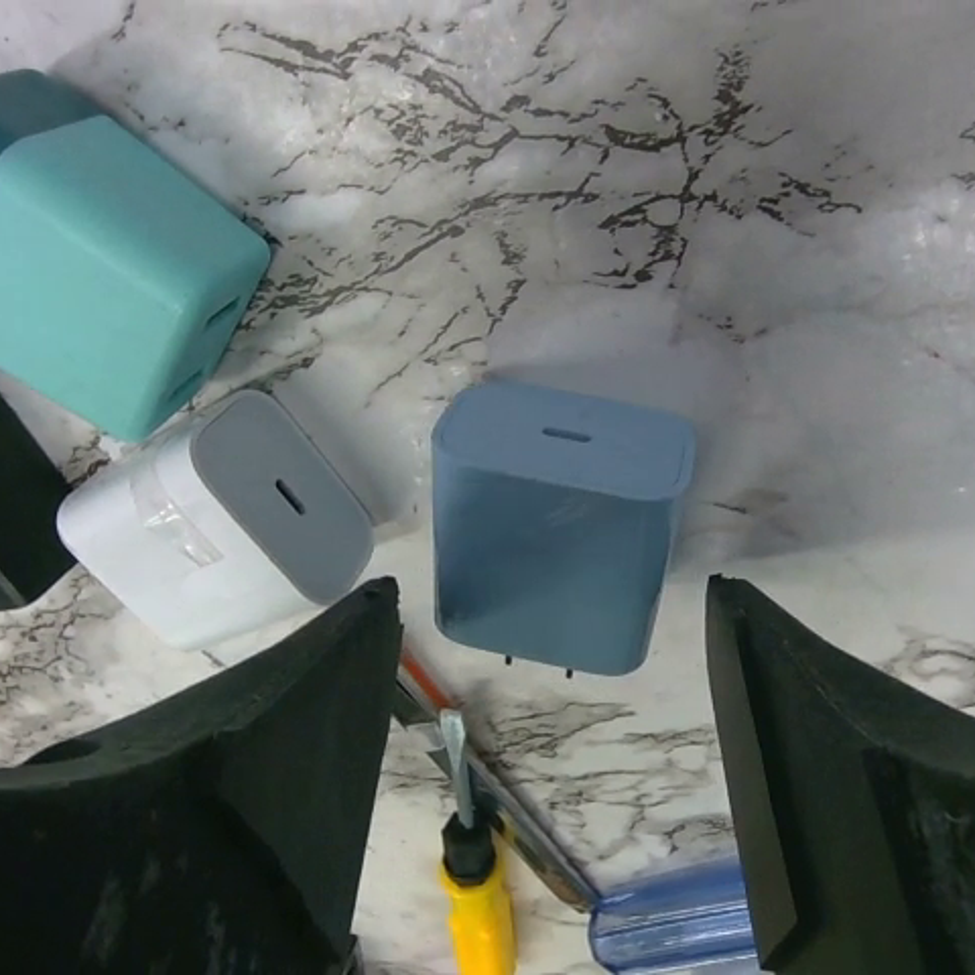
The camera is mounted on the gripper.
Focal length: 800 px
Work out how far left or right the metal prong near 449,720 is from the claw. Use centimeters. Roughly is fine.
left: 3
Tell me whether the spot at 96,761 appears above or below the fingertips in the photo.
below
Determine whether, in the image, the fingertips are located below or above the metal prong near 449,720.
above
